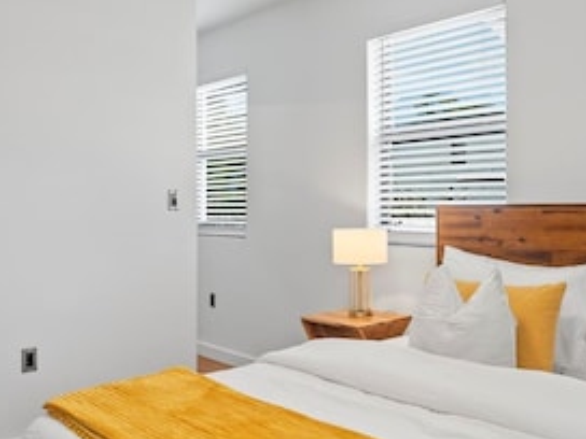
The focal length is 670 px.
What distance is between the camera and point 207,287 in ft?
17.5

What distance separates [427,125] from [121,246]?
69.9 inches

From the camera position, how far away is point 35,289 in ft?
10.9

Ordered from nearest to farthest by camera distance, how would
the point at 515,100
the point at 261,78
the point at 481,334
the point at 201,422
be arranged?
the point at 201,422
the point at 481,334
the point at 515,100
the point at 261,78

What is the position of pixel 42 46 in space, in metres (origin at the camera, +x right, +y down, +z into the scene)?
(-1.23, -0.85, 3.34)

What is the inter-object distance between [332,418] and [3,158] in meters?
2.17

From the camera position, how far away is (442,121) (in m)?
3.55

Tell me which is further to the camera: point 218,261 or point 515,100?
point 218,261

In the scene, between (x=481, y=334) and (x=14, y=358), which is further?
(x=14, y=358)

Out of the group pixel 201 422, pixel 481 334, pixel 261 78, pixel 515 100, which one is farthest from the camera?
pixel 261 78

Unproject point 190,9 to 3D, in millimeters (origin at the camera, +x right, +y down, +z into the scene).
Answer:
(-582, -1212, 3876)

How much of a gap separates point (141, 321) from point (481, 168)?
1.99 metres

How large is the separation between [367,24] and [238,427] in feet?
9.22

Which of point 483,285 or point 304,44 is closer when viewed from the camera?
point 483,285

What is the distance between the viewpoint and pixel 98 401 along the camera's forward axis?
2.05m

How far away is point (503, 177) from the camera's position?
10.8ft

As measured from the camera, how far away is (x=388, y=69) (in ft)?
12.7

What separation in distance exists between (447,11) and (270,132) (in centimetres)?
161

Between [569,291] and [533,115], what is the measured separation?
40.2 inches

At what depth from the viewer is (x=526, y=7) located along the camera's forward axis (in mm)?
3139

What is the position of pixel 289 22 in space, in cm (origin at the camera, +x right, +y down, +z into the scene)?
(-1, -133, 452)

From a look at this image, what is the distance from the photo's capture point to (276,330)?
15.1 ft

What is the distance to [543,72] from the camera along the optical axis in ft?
10.1
